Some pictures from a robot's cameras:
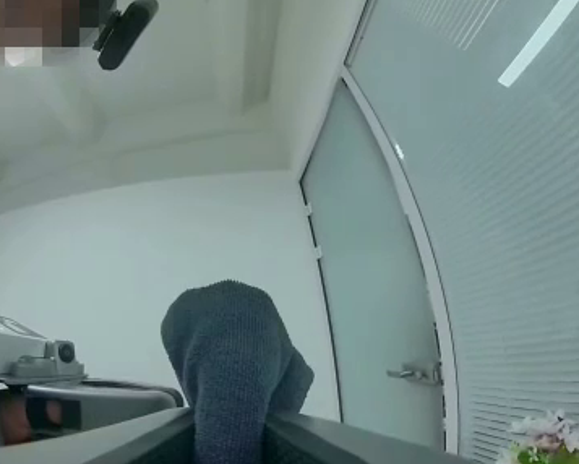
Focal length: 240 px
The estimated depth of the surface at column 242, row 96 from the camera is 2.2 m.
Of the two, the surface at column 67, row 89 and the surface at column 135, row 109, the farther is the surface at column 135, row 109.
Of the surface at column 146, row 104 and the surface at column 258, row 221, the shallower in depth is the surface at column 258, row 221.
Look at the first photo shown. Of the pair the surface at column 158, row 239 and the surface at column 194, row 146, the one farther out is the surface at column 194, row 146.
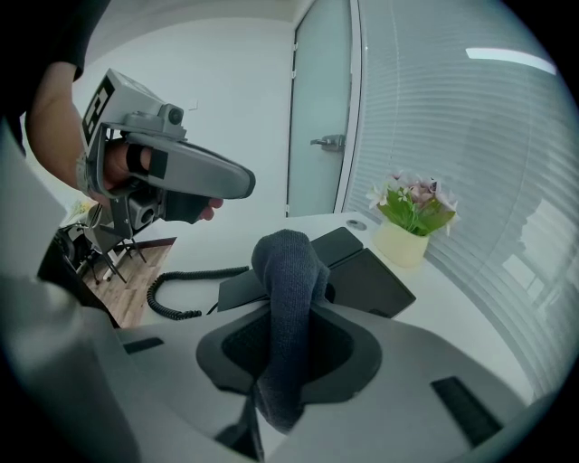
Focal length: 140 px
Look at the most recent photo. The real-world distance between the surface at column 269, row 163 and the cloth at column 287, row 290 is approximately 1.4 m.
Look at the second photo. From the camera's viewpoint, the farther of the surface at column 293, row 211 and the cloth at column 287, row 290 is the surface at column 293, row 211.
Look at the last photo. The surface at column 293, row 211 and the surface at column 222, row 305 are 1.3 m apart.
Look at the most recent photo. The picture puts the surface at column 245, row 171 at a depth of 0.1 m.
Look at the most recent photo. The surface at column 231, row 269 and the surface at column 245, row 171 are 0.2 m apart.
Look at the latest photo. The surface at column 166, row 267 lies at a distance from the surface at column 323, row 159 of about 0.8 m.
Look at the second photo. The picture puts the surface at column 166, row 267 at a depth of 0.2 m.
